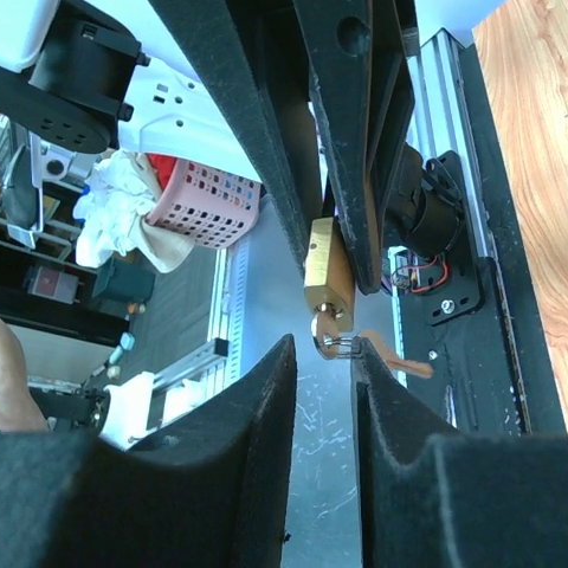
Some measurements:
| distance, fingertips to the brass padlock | 1.9 centimetres. |
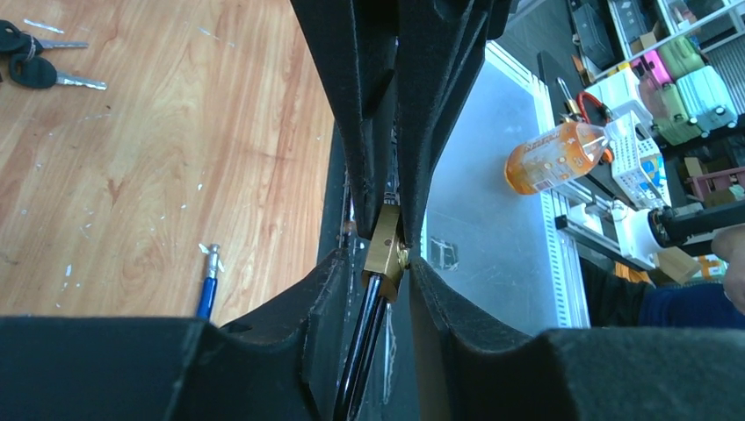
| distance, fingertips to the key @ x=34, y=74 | 35.1 centimetres. |
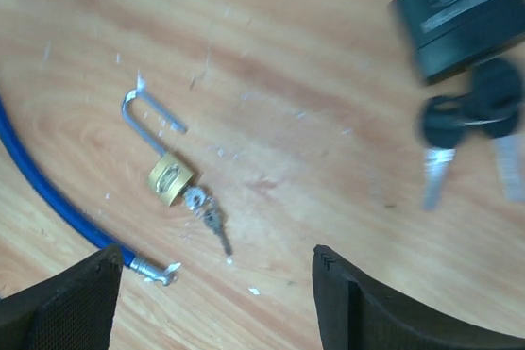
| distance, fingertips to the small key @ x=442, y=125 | 14.7 centimetres. |
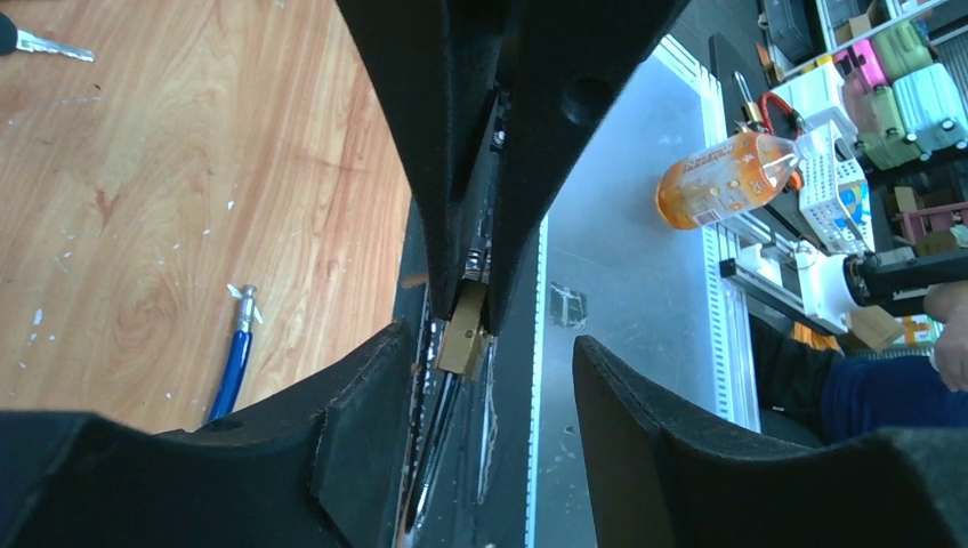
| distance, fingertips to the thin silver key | 35.3 centimetres. |
